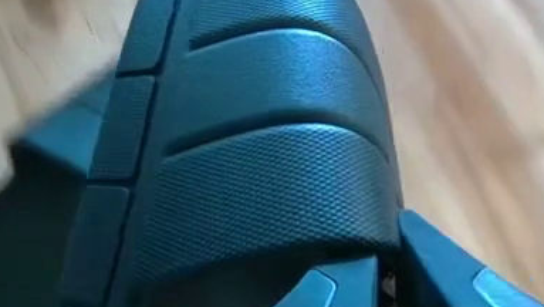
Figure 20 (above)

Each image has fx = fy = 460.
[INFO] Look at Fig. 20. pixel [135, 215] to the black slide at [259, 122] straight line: 0.031 m
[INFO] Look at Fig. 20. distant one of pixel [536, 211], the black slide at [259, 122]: Pixel [536, 211]
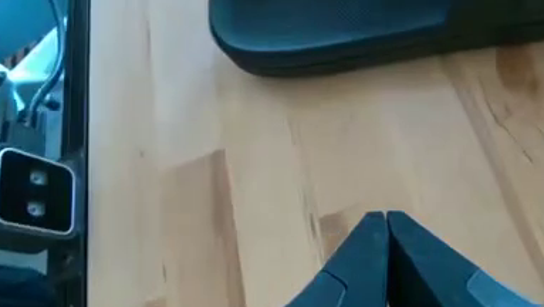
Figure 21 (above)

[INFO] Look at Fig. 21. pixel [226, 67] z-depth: 0.279 m
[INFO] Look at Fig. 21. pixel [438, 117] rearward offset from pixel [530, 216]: 0.034 m
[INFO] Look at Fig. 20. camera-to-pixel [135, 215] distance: 0.098 m
